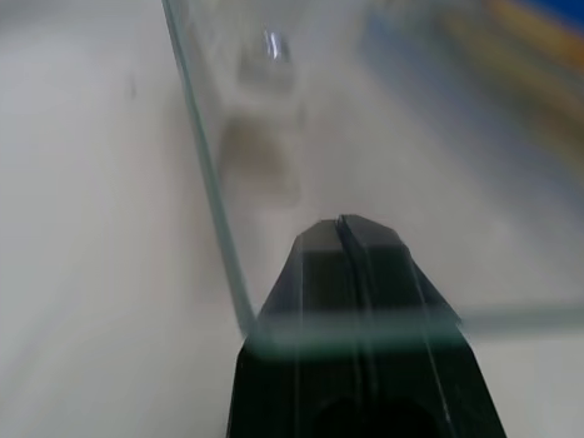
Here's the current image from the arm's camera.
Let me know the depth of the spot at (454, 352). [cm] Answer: About 6.5 cm.
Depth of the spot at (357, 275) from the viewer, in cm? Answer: About 7.0 cm.
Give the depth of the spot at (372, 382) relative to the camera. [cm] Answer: About 6.0 cm.
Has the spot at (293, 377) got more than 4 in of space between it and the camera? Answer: No.
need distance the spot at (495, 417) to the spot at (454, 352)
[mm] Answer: About 9 mm.
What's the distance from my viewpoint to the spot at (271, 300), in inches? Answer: About 2.9 in.
